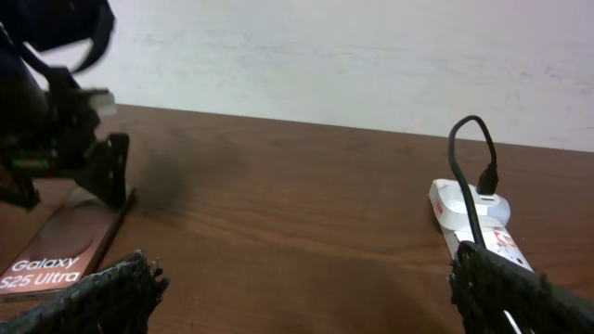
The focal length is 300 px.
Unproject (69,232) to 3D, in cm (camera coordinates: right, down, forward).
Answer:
(-24.6, 7.3, 32.6)

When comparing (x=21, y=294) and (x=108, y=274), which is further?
(x=21, y=294)

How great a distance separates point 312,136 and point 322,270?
11.75 inches

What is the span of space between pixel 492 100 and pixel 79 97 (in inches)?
23.24

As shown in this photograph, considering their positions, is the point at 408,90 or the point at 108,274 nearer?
the point at 108,274

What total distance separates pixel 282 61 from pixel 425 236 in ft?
1.24

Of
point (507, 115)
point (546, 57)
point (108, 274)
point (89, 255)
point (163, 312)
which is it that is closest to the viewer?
point (108, 274)

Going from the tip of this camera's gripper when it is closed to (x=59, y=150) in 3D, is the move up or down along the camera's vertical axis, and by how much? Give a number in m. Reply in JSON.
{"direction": "up", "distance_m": 0.047}

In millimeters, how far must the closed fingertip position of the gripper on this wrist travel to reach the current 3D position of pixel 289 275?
209

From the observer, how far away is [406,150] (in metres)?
0.51

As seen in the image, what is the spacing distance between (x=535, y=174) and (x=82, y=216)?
632 mm

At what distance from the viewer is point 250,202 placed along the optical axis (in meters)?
0.39

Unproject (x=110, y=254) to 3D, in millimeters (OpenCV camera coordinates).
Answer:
(-189, 92, 308)

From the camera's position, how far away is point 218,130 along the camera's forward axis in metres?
0.57

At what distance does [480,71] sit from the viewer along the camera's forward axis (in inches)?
19.41

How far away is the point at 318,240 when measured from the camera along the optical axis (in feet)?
1.09

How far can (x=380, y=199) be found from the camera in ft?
1.30

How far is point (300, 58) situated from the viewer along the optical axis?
538 millimetres

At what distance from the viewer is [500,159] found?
498 mm

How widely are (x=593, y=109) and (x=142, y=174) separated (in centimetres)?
72.3

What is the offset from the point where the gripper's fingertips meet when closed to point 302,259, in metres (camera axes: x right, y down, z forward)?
(0.008, 0.061, 0.214)

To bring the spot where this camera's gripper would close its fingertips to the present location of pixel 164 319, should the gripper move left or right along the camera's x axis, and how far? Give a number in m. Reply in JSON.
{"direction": "left", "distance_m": 0.108}

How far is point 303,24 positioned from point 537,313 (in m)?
0.52

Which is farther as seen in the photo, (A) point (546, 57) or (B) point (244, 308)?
(A) point (546, 57)

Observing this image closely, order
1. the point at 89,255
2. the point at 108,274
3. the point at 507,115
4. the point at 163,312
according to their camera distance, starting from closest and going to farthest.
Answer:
the point at 108,274, the point at 163,312, the point at 89,255, the point at 507,115

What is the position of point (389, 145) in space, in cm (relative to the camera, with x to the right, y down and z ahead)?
(16.7, -3.5, 53.0)

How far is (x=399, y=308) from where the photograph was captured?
26.4cm
